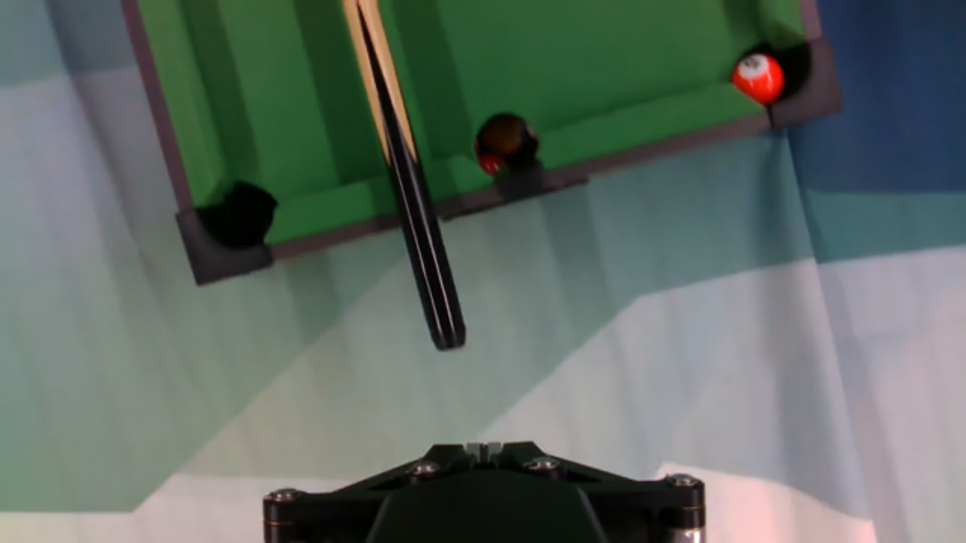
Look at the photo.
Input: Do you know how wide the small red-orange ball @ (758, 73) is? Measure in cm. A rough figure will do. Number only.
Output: 3
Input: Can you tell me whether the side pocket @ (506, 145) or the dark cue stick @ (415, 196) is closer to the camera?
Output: dark cue stick
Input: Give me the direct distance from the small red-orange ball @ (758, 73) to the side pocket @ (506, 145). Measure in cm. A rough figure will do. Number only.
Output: 14
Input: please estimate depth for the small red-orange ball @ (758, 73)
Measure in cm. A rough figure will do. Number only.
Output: 36
